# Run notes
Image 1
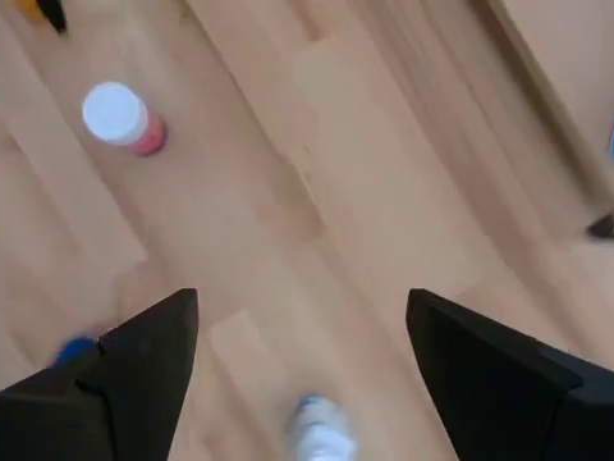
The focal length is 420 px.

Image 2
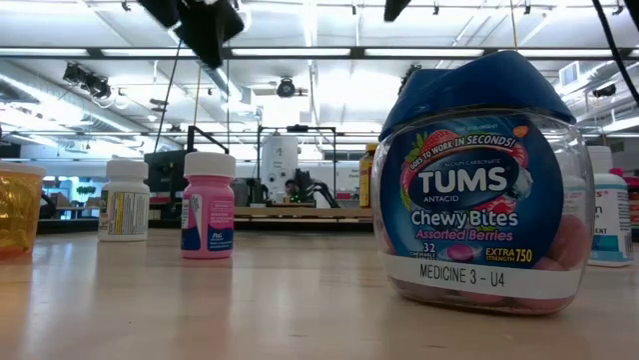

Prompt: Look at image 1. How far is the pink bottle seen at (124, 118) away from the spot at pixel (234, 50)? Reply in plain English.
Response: Straight-line distance, the pink bottle seen at (124, 118) to the spot at pixel (234, 50): 126 mm.

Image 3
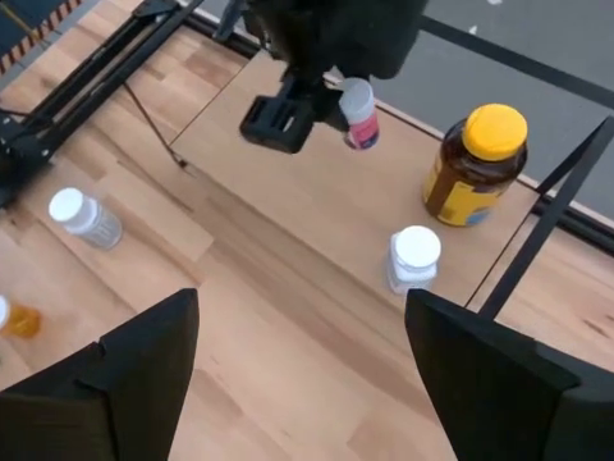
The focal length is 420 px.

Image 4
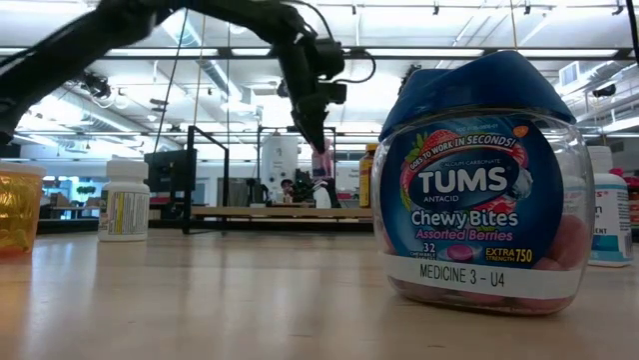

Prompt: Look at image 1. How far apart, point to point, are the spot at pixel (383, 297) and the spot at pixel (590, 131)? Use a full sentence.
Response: In the real scene, the spot at pixel (383, 297) and the spot at pixel (590, 131) are separated by 195 mm, point to point.

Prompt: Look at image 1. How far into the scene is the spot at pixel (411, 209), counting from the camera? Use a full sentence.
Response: The distance from the camera to the spot at pixel (411, 209) is 359 mm.

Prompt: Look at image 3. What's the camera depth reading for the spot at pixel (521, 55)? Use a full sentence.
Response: Seen from the camera, the spot at pixel (521, 55) lies at a depth of 1624 mm.

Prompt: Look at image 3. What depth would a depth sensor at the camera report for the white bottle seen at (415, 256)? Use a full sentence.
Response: The white bottle seen at (415, 256) appears at a camera distance of 374 mm.

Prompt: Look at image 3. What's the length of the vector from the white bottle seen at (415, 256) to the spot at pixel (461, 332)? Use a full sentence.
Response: The direct distance between the white bottle seen at (415, 256) and the spot at pixel (461, 332) works out to 296 mm.

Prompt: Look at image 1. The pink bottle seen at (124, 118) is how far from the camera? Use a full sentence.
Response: Relative to the camera, the pink bottle seen at (124, 118) sits at a depth of 263 mm.

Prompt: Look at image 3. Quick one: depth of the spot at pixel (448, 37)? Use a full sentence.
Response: The range from the camera to the spot at pixel (448, 37) is 1685 mm.

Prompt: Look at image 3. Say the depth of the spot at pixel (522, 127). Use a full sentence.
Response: Seen from the camera, the spot at pixel (522, 127) lies at a depth of 353 mm.

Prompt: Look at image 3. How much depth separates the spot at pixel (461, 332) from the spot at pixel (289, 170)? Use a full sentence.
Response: The depth gap between the spot at pixel (461, 332) and the farther spot at pixel (289, 170) is 431 mm.

